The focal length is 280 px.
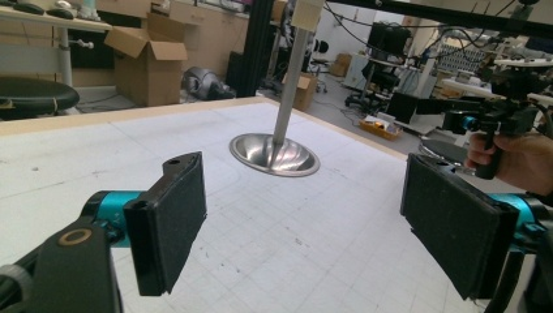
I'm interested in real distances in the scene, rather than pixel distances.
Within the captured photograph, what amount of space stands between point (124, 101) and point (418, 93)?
121.69 inches

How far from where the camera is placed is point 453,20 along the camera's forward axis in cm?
94.9

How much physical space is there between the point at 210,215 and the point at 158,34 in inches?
96.26

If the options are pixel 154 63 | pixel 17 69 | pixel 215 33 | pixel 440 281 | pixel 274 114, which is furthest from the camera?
pixel 215 33

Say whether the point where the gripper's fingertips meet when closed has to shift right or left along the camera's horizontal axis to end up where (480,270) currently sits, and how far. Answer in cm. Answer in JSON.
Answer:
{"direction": "right", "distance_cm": 4.1}

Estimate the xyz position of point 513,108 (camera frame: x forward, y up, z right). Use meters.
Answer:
(0.349, 0.059, 0.294)

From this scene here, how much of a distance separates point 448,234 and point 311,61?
408.5 cm

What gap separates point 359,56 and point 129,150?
13.318ft

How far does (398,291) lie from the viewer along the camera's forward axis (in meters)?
0.26

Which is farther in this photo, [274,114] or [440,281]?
[274,114]

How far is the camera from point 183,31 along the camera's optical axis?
2.20m

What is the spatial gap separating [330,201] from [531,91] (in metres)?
0.28

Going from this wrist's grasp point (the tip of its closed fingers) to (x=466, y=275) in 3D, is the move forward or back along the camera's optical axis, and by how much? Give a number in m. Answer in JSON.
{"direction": "back", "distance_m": 0.040}

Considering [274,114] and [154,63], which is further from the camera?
[154,63]

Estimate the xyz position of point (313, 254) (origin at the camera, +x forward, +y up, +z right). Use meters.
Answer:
(0.274, -0.096, 0.036)

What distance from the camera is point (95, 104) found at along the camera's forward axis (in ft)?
6.81

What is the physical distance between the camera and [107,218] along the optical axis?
0.07 meters

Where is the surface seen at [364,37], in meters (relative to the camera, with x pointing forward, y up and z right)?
(3.946, 1.667, 1.228)

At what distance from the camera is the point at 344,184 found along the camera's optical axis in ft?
1.38

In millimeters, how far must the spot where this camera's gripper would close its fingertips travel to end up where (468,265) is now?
61

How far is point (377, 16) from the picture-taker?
148.90 inches

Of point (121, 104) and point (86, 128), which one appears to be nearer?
point (86, 128)

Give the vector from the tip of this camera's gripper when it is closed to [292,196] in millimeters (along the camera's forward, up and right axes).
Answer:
(246, -43, 11)

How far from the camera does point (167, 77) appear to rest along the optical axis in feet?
7.15

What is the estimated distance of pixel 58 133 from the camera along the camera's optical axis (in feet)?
1.20

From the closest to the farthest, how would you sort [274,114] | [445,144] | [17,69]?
[274,114]
[445,144]
[17,69]

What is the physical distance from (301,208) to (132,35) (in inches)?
86.19
